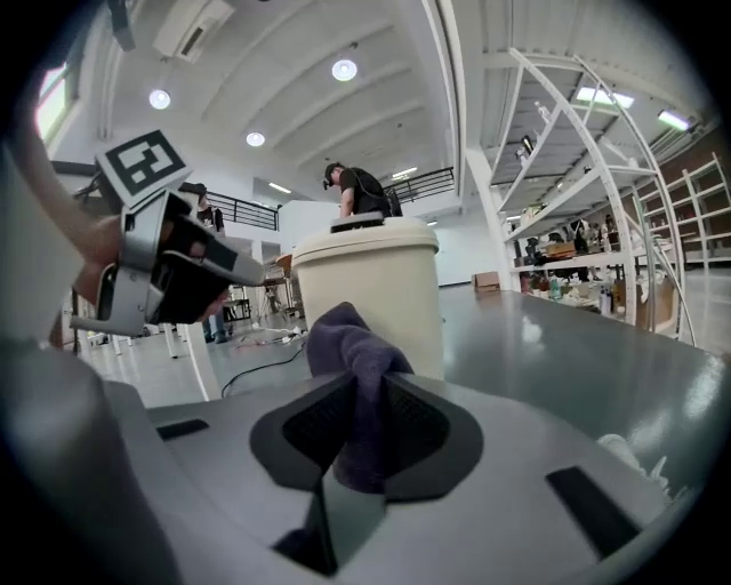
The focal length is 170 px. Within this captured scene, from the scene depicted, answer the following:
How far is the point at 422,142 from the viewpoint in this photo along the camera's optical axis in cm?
521.2

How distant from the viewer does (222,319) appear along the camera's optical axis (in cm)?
158.8

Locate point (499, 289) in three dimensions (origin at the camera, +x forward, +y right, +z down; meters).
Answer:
(2.290, 2.077, 0.050)

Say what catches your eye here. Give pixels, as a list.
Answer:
- cloth (360, 375)

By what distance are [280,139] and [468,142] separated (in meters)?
5.87

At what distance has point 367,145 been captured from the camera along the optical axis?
535.6 cm

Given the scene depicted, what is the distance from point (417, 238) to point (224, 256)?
19.5 cm

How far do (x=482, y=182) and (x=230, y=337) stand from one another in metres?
4.03

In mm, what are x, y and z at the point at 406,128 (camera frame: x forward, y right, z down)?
(4594, 1360, -5426)

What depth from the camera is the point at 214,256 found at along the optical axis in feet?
0.38

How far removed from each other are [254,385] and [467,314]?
1497 millimetres

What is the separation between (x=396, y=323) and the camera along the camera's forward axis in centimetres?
19.5

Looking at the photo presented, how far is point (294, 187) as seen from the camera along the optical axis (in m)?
6.20

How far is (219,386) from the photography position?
1.752 ft

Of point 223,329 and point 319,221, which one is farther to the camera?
point 319,221

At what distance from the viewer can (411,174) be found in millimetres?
6970

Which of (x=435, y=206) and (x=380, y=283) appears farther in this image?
(x=435, y=206)

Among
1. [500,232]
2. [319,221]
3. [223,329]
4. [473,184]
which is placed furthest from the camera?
[319,221]
